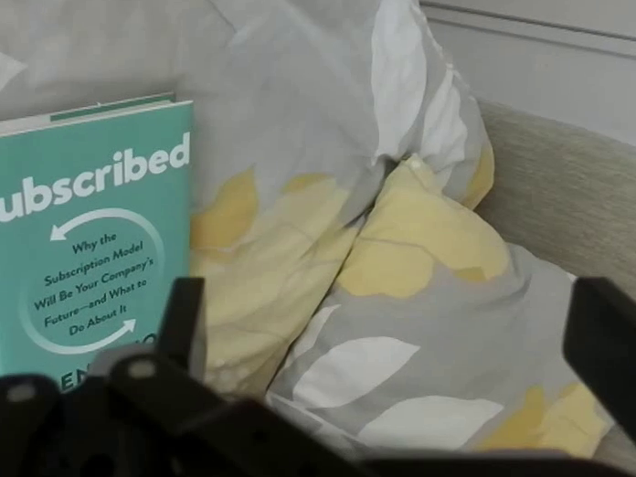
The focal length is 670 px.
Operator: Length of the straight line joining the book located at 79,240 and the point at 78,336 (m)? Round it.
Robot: 0.08
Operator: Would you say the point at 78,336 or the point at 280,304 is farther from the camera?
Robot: point at 280,304
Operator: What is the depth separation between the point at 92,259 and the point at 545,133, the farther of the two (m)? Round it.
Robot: 0.53
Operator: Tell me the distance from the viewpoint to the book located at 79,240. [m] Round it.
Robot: 0.44
